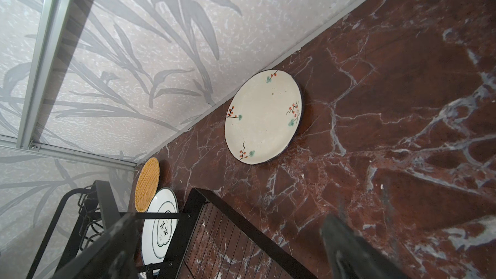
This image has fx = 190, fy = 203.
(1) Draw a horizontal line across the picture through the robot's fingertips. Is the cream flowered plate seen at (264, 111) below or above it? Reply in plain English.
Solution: In the picture, the cream flowered plate seen at (264, 111) is above the robot's fingertips.
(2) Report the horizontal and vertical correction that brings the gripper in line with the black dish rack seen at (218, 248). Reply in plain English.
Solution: 21 millimetres left and 312 millimetres down to line up with the black dish rack seen at (218, 248).
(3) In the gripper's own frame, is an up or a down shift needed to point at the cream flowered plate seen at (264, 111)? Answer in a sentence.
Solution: For pointing at the cream flowered plate seen at (264, 111), the required vertical shift in gripper coordinates is down.
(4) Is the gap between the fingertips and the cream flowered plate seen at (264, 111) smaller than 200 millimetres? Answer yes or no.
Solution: no
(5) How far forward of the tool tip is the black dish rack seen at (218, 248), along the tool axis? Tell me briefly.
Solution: Close to 167 millimetres.
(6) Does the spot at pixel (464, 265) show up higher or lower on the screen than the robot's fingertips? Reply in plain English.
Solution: In the shot, the spot at pixel (464, 265) appears lower than the robot's fingertips.
